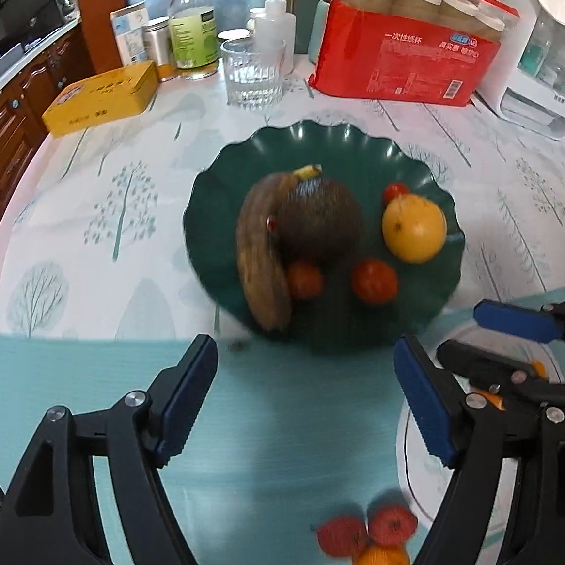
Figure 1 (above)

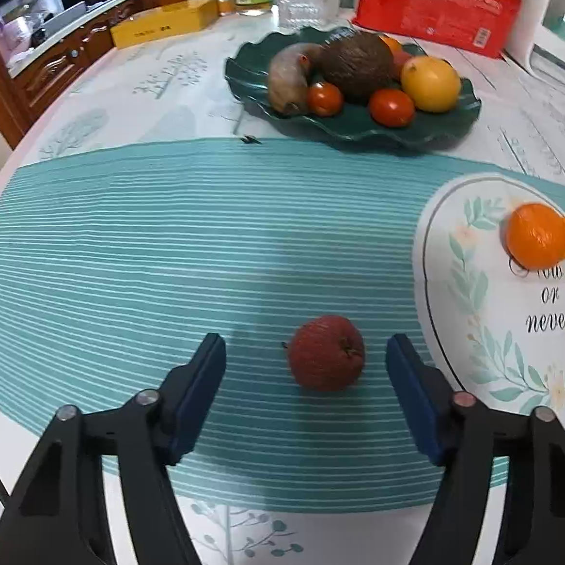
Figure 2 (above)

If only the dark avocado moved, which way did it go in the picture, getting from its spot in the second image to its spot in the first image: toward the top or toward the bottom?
toward the bottom
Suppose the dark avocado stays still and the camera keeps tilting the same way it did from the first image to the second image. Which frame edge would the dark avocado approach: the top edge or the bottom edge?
the top edge
